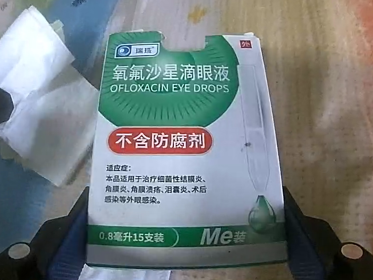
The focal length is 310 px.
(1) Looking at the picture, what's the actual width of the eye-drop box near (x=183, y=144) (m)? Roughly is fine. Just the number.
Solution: 0.07
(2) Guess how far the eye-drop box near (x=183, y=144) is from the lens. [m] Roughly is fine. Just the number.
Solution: 0.11
